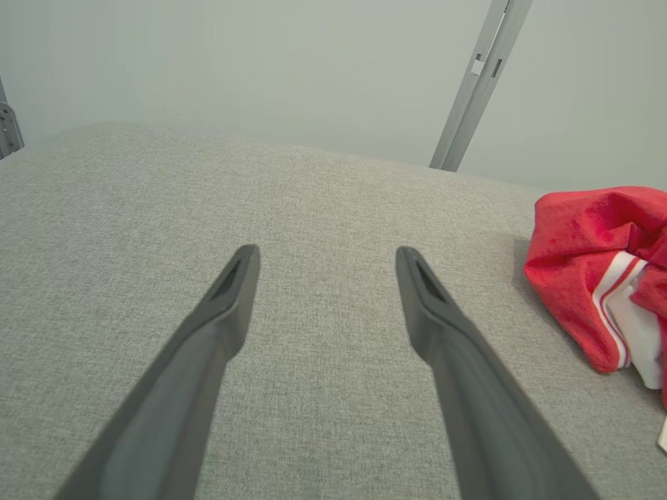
Of the surface at (601,27) and the surface at (581,220), the camera is farther from the surface at (601,27).
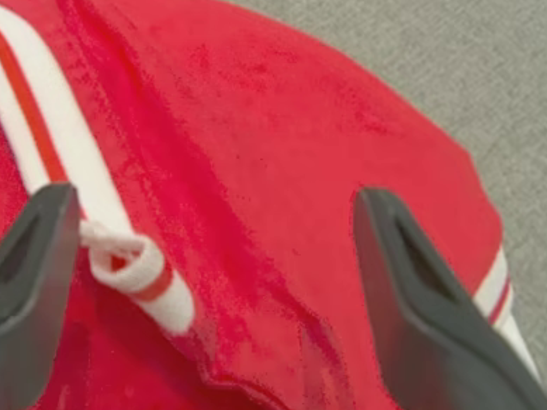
Of the surface at (519,28) and the surface at (307,131), the camera is farther from the surface at (519,28).
